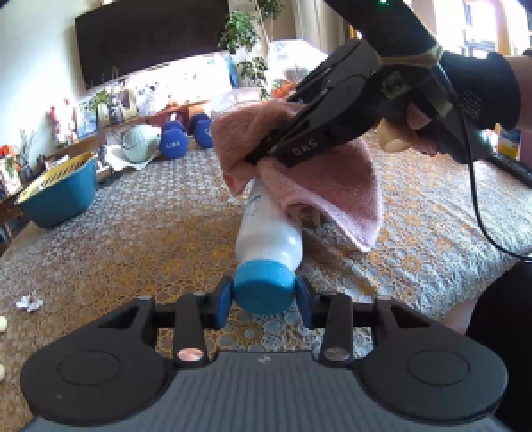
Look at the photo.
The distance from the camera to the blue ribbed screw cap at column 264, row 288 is 12.8 cm.
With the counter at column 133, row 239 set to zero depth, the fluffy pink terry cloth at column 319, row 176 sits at -7.3 cm.
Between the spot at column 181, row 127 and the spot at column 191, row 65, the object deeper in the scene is the spot at column 191, row 65.
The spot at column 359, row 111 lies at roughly 13.1 cm from the camera.
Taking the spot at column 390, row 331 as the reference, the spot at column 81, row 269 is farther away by 16.5 cm.
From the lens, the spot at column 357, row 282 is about 18.1 cm away.
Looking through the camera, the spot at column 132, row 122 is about 146.3 cm away.
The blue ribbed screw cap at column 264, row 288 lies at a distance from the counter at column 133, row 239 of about 20.7 cm.
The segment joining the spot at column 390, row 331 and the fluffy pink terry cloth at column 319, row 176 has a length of 14.6 cm.
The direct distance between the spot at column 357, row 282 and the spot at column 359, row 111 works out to 12.5 cm.
